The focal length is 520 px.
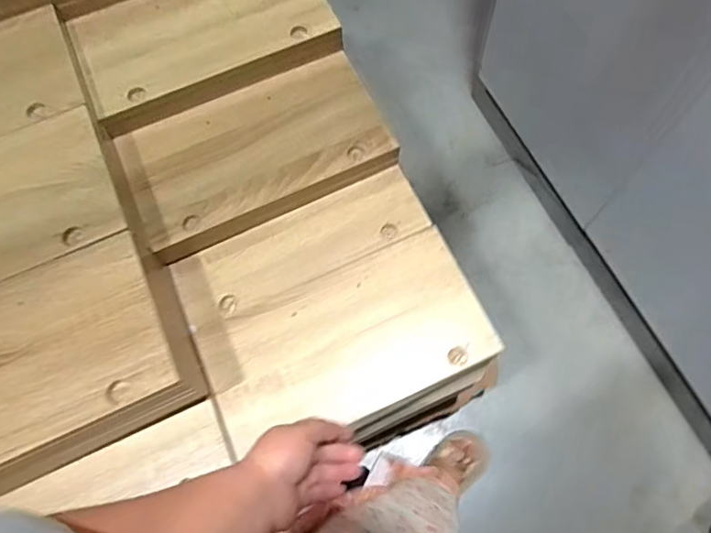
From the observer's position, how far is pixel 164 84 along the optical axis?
2.496 ft

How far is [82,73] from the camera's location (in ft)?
2.469

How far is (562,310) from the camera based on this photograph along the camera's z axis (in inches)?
48.83

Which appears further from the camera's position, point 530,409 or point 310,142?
point 530,409

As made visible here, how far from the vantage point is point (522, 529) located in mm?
1132

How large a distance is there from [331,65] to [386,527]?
2.051ft

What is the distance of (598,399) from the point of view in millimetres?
1184

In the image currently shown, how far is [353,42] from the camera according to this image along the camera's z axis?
1.558m

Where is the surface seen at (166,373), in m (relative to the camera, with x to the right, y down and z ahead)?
(-0.204, 0.115, 0.565)

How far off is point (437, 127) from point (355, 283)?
2.930ft

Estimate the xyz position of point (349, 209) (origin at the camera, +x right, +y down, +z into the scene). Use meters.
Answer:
(-0.008, -0.083, 0.746)

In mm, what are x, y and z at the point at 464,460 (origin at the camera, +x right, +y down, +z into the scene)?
(227, 400, 1060)

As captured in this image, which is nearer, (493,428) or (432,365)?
(432,365)

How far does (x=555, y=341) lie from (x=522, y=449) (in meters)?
0.265

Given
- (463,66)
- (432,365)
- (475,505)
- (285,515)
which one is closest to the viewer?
(285,515)

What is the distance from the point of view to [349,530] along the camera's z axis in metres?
0.445

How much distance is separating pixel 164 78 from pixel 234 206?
22.6cm

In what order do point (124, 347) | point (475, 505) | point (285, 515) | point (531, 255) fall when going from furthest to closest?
point (531, 255) → point (475, 505) → point (124, 347) → point (285, 515)

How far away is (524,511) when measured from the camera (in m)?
1.145

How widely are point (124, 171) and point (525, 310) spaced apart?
0.933 metres

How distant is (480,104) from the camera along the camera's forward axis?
149.6cm

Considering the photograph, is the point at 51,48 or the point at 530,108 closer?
the point at 51,48

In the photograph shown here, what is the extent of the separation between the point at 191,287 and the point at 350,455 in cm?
35.6
